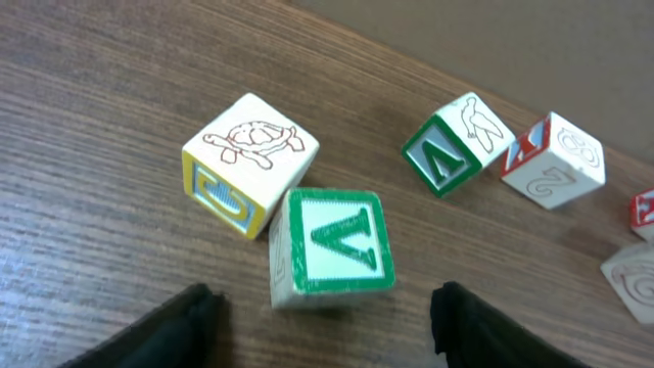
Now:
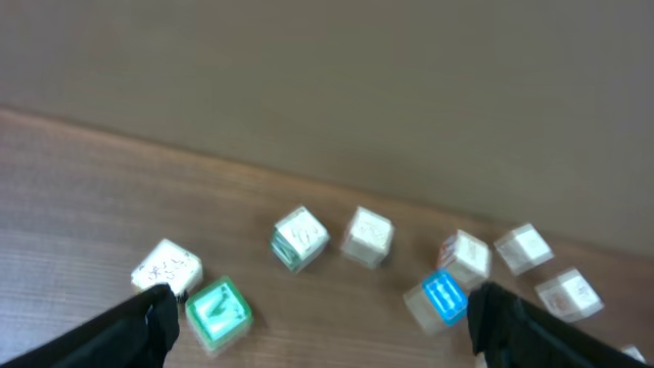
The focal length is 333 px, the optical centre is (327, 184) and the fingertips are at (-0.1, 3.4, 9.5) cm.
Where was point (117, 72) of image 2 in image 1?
out of view
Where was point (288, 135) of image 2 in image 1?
out of view
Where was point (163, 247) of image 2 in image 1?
[247, 106]
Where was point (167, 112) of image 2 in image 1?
out of view
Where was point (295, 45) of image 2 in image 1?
out of view
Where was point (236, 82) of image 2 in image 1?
out of view
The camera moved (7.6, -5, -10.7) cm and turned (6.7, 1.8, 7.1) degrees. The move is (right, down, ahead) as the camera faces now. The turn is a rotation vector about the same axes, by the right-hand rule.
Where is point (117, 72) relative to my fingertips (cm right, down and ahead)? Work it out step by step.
In image 1: out of view, so can't triangulate
Estimated depth ≈ 24.3 cm
Right of the camera ≈ -15.6 cm
Down from the camera ≈ -8.3 cm
Offset = (right, down, depth) - fingertips = (-15.6, -8.3, 24.3) - (-0.1, 3.4, 9.5) = (-15.5, -11.7, 14.8) cm
Between the fingers? no
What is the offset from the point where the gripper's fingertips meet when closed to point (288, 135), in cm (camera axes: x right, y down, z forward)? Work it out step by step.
In image 1: out of view, so can't triangulate
Estimated depth ≈ 28.3 cm
Right of the camera = (x - centre x) × depth / focal length = (288 - 327) × 28.3 / 333 = -3.3 cm
Down from the camera = (y - centre y) × depth / focal length = (135 - 184) × 28.3 / 333 = -4.2 cm
Offset = (right, down, depth) - fingertips = (-3.3, -4.2, 28.3) - (-0.1, 3.4, 9.5) = (-3.2, -7.6, 18.8) cm
Between the fingers? no
